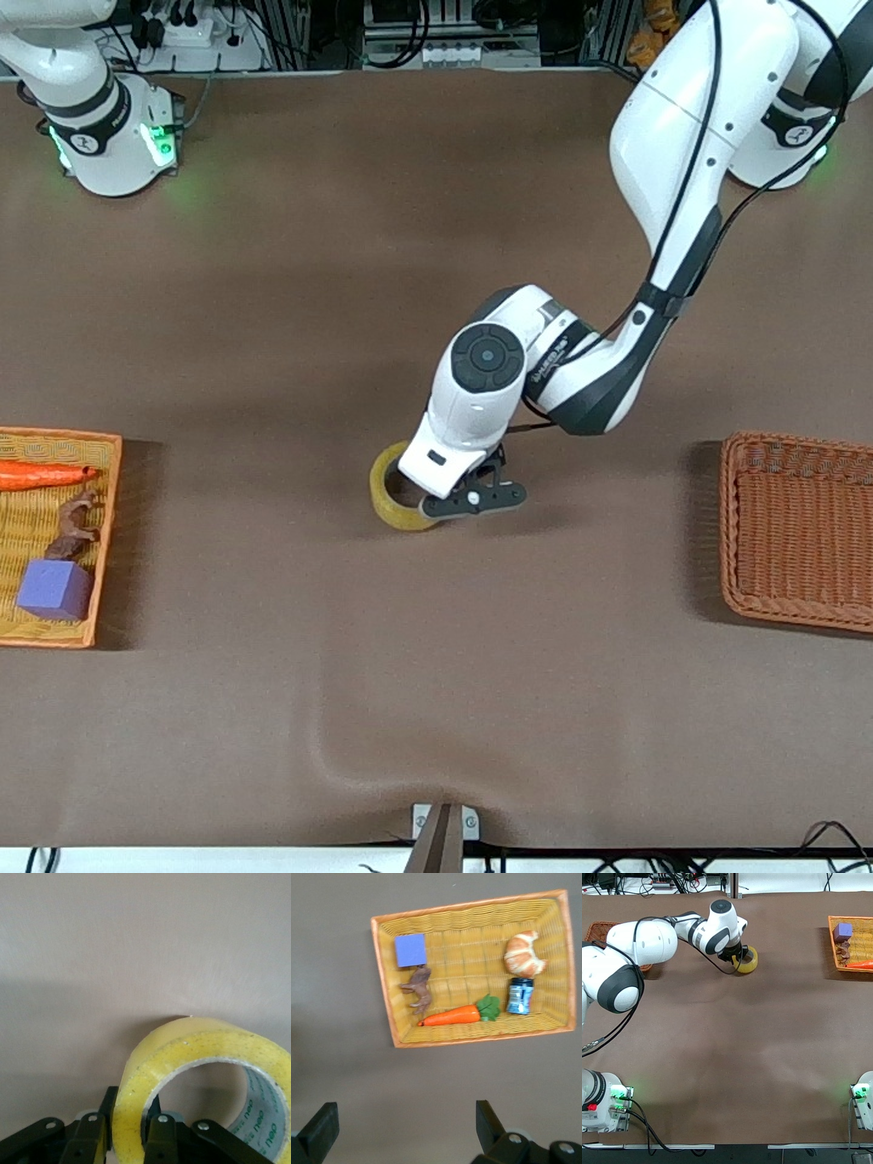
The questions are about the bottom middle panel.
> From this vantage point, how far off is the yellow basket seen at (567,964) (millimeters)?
The depth is 496 mm.
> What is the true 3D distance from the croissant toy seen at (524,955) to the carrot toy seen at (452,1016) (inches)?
8 in or so.
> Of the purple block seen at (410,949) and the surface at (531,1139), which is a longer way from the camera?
Probably the surface at (531,1139).
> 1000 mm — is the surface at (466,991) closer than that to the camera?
yep
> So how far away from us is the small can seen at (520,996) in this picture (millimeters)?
Roughly 515 mm from the viewpoint.
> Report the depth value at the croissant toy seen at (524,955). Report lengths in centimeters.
It's about 50 cm away.
